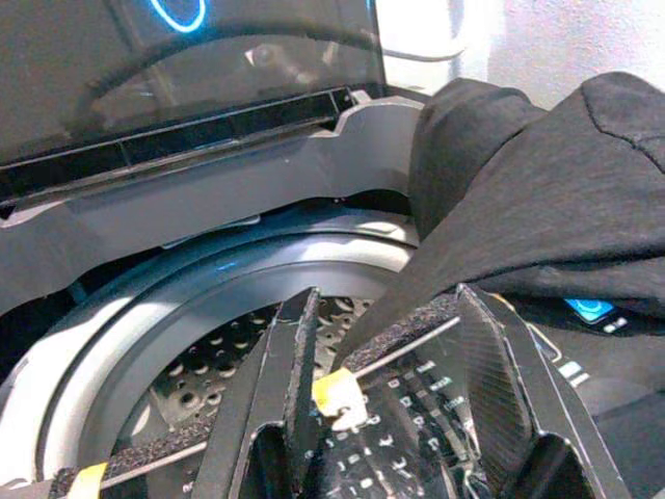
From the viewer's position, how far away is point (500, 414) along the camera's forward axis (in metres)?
0.08

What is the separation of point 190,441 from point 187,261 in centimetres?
33.8

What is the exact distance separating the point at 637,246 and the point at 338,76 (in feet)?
1.07

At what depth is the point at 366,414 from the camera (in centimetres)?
14.3

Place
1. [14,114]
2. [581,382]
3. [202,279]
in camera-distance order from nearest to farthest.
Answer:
[581,382], [14,114], [202,279]

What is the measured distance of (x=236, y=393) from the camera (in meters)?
0.08

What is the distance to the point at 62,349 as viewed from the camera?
1.162 ft

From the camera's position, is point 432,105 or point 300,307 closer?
point 300,307

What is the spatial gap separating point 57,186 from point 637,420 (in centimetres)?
39.8

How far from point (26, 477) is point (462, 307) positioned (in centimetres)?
30.7

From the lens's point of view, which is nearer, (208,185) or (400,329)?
(400,329)

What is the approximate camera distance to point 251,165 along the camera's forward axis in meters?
0.40

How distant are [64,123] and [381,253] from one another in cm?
31.5

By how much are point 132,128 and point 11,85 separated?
0.277 feet

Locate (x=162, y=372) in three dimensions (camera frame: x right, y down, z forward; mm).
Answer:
(-197, 143, 474)

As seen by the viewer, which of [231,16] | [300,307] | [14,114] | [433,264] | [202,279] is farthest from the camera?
[202,279]

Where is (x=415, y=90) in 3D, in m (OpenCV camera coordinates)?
(0.076, -0.150, 0.402)

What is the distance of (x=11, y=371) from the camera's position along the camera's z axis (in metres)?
0.33

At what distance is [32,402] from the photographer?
0.31 meters

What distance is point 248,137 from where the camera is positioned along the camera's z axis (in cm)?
39.3

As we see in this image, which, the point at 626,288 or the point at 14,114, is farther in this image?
the point at 14,114

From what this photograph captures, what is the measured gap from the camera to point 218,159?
38.0 cm

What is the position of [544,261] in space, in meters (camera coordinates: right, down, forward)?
(0.085, 0.006, 0.171)
